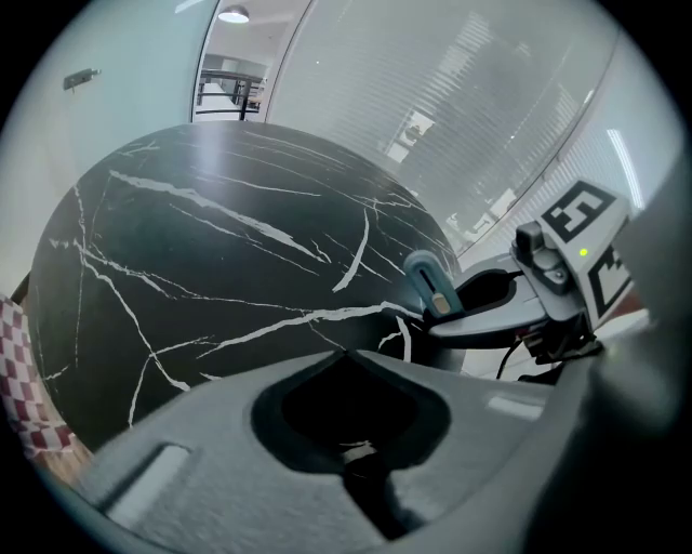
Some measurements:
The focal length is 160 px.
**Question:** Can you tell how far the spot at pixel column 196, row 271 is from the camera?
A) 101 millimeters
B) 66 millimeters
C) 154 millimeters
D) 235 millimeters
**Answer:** A

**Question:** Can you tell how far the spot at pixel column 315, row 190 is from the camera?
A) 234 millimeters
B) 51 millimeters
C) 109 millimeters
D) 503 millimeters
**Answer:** A

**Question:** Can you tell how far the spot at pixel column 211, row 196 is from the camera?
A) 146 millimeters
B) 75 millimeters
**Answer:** A

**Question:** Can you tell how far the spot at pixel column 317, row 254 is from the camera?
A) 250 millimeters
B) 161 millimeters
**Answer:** B

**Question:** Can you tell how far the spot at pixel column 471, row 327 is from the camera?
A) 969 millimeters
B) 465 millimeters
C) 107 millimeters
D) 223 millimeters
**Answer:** C

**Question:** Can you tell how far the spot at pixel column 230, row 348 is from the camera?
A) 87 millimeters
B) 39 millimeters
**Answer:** A

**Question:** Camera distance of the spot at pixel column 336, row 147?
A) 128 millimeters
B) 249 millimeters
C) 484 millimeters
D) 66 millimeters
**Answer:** C

